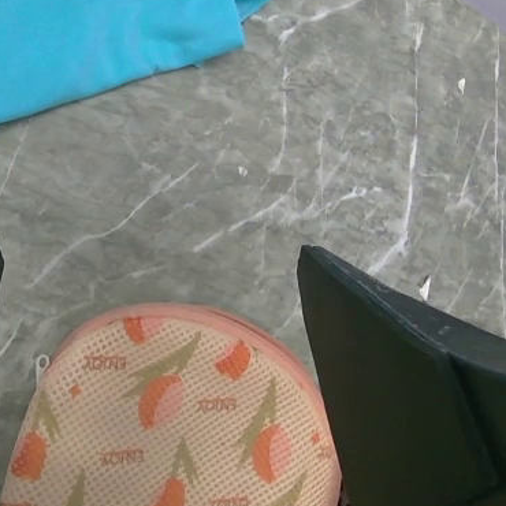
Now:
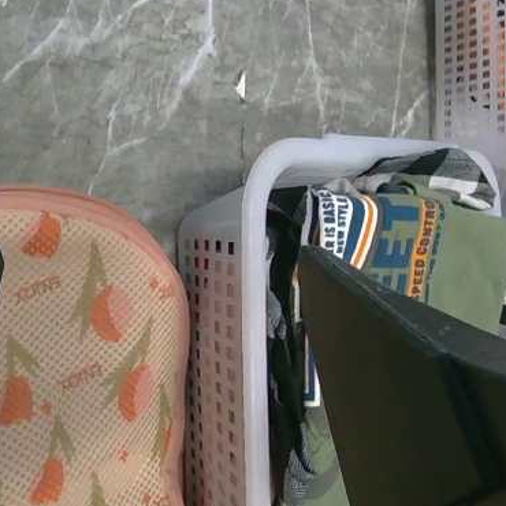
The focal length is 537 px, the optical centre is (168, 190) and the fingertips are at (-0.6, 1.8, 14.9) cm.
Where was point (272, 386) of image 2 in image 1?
out of view
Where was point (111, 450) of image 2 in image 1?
out of view
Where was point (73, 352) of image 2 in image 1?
[229, 476]
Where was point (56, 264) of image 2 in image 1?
[237, 388]
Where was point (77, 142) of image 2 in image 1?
[271, 296]
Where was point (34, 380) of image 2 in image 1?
[190, 490]
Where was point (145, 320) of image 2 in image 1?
[299, 472]
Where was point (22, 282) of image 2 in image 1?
[207, 393]
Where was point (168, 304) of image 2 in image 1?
[324, 465]
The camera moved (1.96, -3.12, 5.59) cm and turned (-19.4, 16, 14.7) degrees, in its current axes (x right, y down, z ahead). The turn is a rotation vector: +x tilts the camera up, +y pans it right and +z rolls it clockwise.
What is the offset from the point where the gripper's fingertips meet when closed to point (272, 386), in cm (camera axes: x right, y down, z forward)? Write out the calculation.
In image 1: out of view, so can't triangulate
Estimated depth ≈ 24.9 cm
Right of the camera = (x - centre x) * depth / focal length = (272 - 168) * 24.9 / 537 = 4.8 cm
Down from the camera = (y - centre y) * depth / focal length = (386 - 190) * 24.9 / 537 = 9.1 cm
Offset = (right, down, depth) - fingertips = (4.8, 9.1, 24.9) - (-0.6, 1.8, 14.9) = (5.4, 7.3, 10.0) cm
Would the fingertips close on that exact spot? no
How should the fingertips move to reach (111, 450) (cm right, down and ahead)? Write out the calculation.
In image 1: out of view, so can't triangulate
Estimated depth ≈ 27.3 cm
Right of the camera = (x - centre x) * depth / focal length = (111 - 168) * 27.3 / 537 = -2.9 cm
Down from the camera = (y - centre y) * depth / focal length = (450 - 190) * 27.3 / 537 = 13.2 cm
Offset = (right, down, depth) - fingertips = (-2.9, 13.2, 27.3) - (-0.6, 1.8, 14.9) = (-2.3, 11.4, 12.4) cm
Would the fingertips close on that exact spot? no
